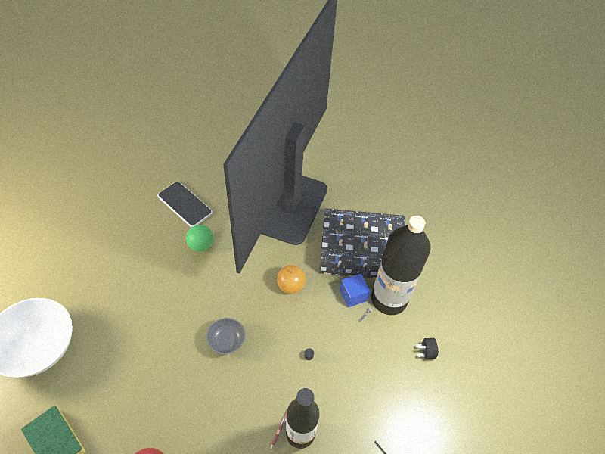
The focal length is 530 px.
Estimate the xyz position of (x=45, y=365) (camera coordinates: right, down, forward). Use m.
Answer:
(-0.545, 0.295, 1.135)

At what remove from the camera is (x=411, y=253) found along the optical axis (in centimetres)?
105.1

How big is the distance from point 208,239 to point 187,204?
0.527ft

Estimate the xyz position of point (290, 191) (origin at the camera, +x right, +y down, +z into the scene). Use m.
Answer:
(-0.029, -0.087, 1.323)

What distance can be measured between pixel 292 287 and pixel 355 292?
144 mm

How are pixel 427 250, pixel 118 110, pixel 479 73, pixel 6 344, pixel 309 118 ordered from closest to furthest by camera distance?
pixel 427 250 < pixel 6 344 < pixel 309 118 < pixel 118 110 < pixel 479 73

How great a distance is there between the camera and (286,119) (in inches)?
44.94

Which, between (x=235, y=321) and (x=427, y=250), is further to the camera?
(x=235, y=321)

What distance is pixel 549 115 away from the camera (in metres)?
1.671

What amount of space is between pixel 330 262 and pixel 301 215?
19.1 centimetres

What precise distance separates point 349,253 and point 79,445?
693 millimetres

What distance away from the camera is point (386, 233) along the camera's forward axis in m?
1.313

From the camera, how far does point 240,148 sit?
36.53 inches

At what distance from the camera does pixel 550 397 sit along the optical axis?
3.777ft

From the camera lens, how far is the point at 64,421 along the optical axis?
1.054 meters

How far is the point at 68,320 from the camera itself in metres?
1.162

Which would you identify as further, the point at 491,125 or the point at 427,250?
the point at 491,125
